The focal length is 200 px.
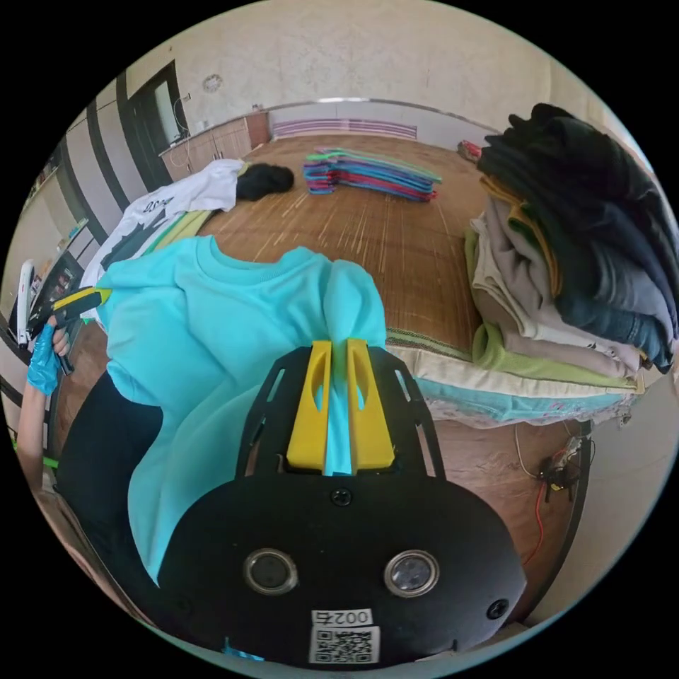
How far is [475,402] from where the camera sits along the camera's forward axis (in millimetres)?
268

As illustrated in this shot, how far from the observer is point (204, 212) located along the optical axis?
423 mm

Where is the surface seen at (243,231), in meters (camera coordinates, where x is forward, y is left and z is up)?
(0.396, 0.235, 0.261)

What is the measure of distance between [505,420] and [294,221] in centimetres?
61.9

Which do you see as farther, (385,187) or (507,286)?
(385,187)

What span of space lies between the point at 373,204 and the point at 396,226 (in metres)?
0.13

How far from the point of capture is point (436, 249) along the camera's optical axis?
1.203ft

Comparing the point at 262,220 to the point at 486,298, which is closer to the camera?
the point at 486,298

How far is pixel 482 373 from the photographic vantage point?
251 mm

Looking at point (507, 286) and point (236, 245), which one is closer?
point (507, 286)

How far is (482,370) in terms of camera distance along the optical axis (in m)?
0.25

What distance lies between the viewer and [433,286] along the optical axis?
315mm

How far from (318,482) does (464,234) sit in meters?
0.57

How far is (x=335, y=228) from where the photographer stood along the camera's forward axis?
1.277ft

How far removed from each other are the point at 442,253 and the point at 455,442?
2.589 feet

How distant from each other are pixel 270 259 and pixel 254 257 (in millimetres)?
36

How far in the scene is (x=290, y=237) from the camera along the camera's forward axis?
1.226ft

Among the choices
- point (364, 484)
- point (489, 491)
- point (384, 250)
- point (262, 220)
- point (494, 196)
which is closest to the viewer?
point (364, 484)

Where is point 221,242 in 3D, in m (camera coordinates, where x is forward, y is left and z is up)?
(0.379, 0.284, 0.229)

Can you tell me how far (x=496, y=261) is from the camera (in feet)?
0.80

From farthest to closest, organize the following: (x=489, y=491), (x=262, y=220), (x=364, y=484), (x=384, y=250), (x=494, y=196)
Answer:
(x=489, y=491)
(x=262, y=220)
(x=384, y=250)
(x=494, y=196)
(x=364, y=484)

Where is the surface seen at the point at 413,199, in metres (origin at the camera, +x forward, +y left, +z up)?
(0.487, -0.217, 0.428)

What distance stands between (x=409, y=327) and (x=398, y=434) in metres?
0.23
